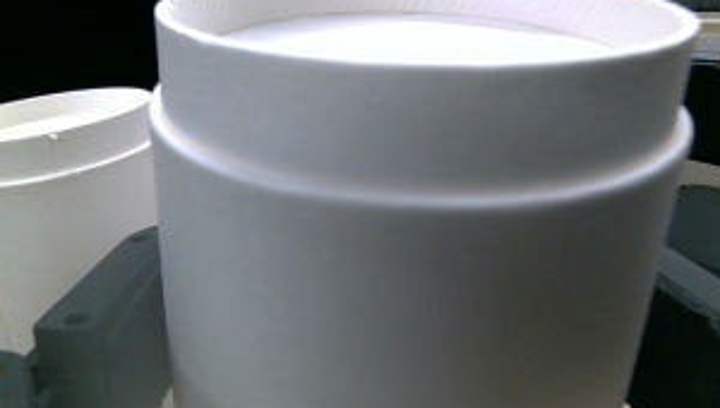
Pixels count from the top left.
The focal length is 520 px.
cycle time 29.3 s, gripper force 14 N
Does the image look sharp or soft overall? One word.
Soft
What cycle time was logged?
29.3 s
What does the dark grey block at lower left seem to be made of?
It looks like it's made of plastic.
Depth of the white cup located at <421, 258> from the viewer?
49 millimeters.
What's the range from the camera to pixel <656, 145>?
55 millimeters.
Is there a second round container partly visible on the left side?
Yes, partly in view
